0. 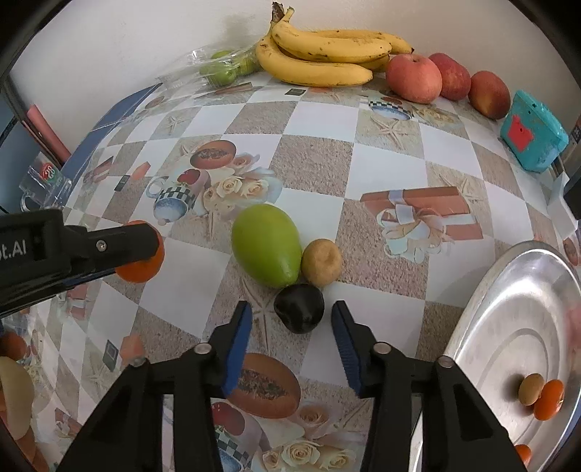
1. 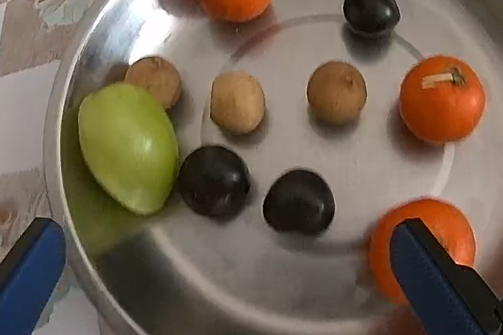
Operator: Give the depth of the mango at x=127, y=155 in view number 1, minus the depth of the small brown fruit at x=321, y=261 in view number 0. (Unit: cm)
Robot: 3.2 cm
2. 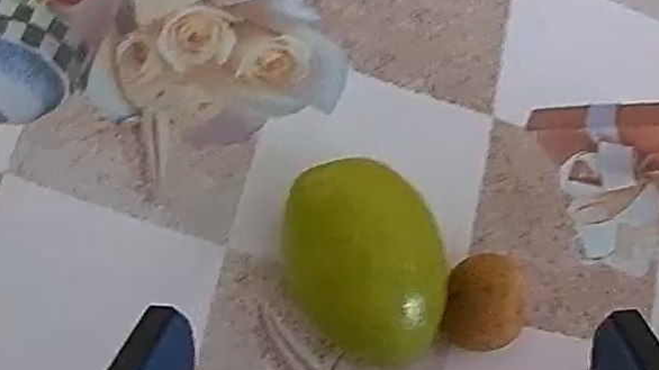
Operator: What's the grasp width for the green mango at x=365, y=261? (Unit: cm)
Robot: ~4.0 cm
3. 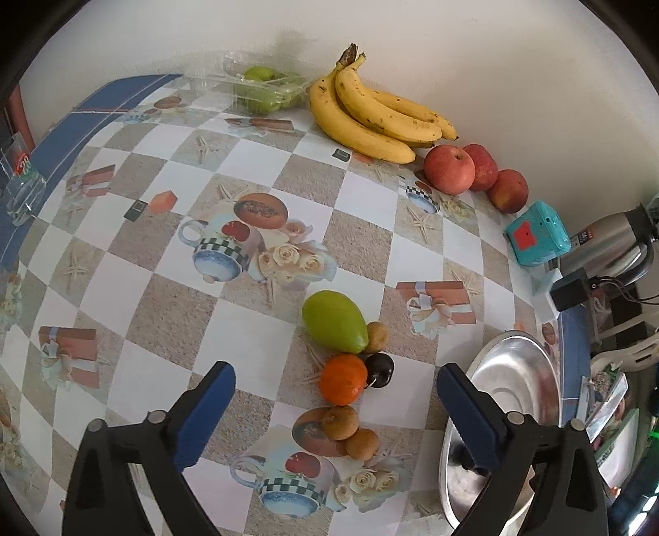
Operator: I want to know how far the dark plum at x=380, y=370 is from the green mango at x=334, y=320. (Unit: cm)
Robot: ~5.1 cm
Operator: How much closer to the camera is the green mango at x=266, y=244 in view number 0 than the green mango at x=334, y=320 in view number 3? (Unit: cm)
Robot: 5.9 cm
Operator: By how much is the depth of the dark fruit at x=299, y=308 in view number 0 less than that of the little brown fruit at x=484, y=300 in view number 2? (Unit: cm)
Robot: 6.2 cm
